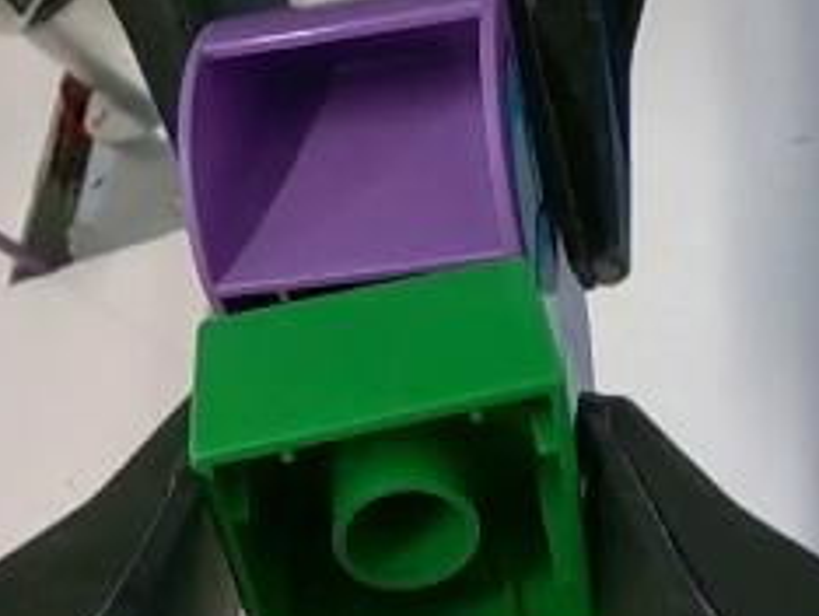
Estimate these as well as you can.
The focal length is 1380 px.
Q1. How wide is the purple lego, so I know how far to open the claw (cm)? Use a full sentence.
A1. For the purple lego, the width is 3.3 centimetres.

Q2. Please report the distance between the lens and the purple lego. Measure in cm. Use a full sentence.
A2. The purple lego sits 14.5 centimetres from the camera.

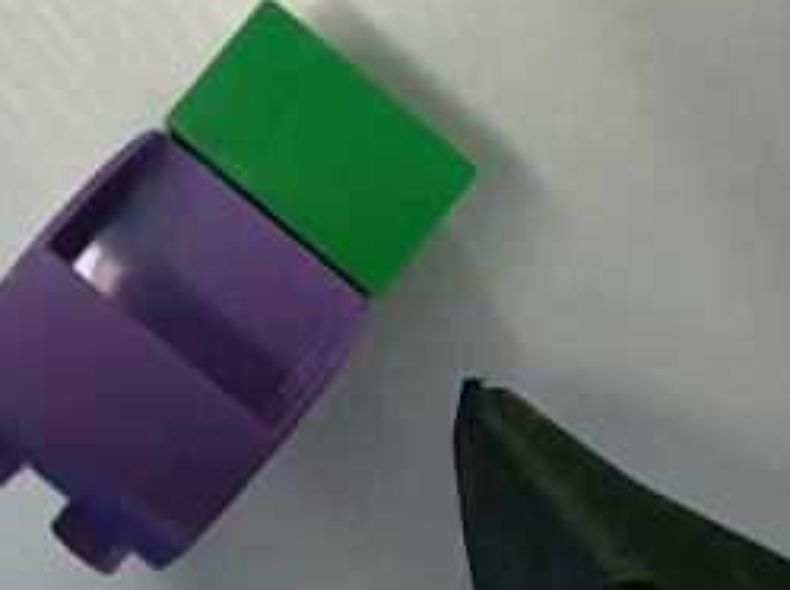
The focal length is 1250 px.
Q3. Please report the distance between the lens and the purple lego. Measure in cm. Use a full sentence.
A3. The purple lego sits 13.7 centimetres from the camera.

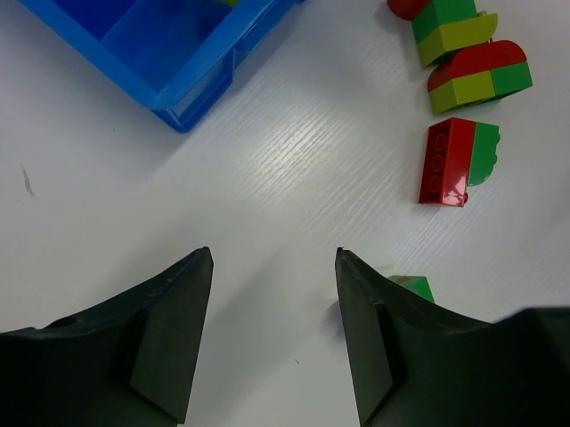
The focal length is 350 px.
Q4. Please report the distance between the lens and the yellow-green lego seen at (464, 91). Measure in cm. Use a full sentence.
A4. The yellow-green lego seen at (464, 91) sits 25.1 centimetres from the camera.

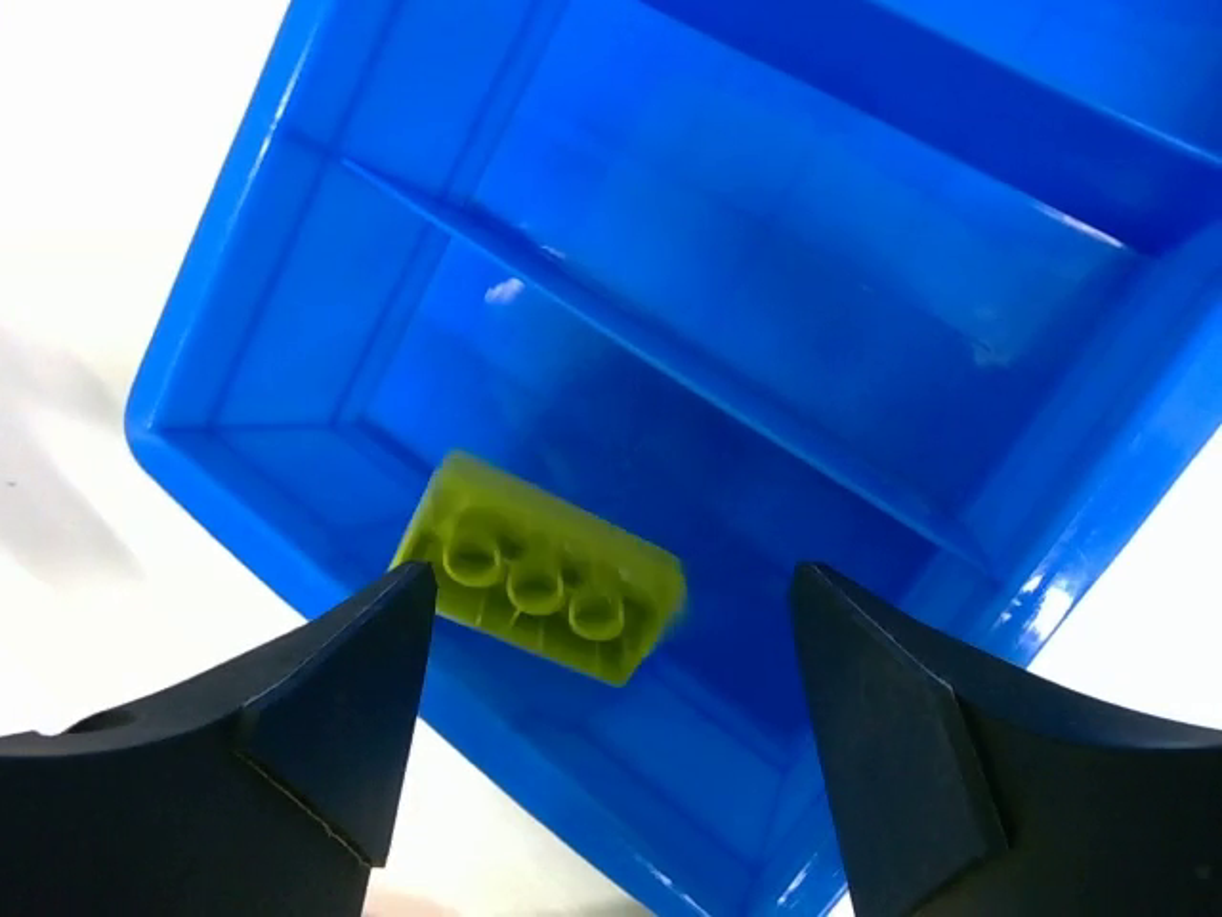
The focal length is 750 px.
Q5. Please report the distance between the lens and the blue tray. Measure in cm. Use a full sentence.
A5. The blue tray sits 20.9 centimetres from the camera.

